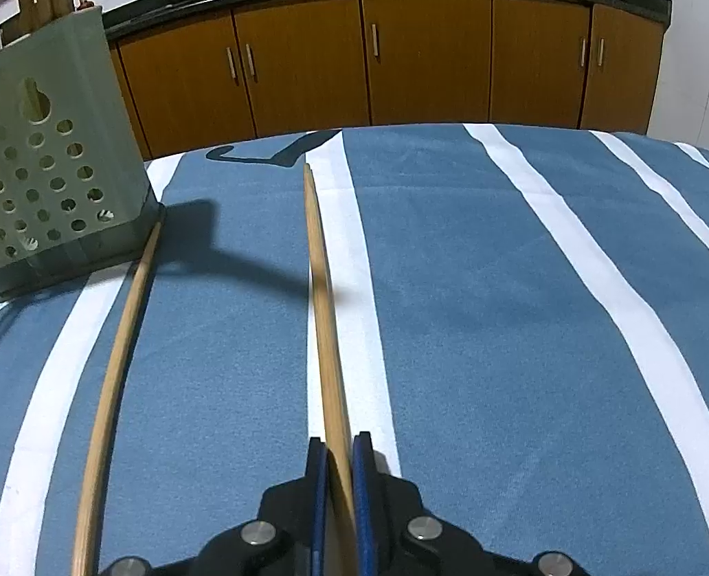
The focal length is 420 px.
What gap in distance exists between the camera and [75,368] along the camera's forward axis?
0.163 m

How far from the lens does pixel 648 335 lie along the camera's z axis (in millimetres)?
157

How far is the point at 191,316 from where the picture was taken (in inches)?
7.17

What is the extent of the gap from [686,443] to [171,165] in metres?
0.377

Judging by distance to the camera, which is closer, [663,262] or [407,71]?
[663,262]

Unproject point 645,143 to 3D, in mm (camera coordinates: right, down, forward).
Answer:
(295, -159, 339)

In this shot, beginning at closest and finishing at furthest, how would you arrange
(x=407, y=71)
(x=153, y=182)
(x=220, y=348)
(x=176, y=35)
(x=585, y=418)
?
(x=585, y=418) < (x=220, y=348) < (x=153, y=182) < (x=176, y=35) < (x=407, y=71)

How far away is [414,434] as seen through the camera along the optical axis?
133mm

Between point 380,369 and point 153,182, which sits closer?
point 380,369

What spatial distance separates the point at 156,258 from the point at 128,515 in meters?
0.148

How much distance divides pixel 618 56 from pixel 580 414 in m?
1.677

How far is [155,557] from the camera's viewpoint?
0.332 feet

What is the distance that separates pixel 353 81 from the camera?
4.129ft

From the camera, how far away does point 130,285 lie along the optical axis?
0.204m

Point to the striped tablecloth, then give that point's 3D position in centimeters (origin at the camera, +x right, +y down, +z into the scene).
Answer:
(548,346), at (7.9, 2.2, 15.7)

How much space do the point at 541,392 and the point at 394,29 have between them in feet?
4.349

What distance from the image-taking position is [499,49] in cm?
120.1

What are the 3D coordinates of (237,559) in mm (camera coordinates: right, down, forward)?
(-20, 46, 60)
